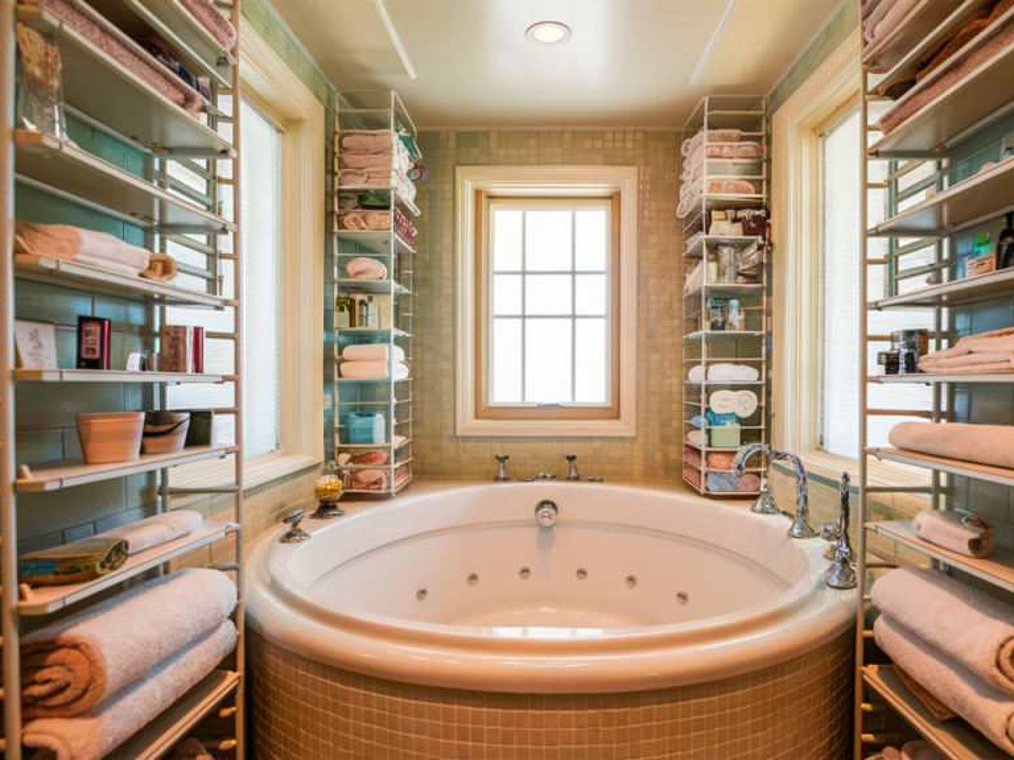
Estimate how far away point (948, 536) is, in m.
0.997
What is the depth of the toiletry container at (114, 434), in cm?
95.0
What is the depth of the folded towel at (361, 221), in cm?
215.6
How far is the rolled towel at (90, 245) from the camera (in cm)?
85.1
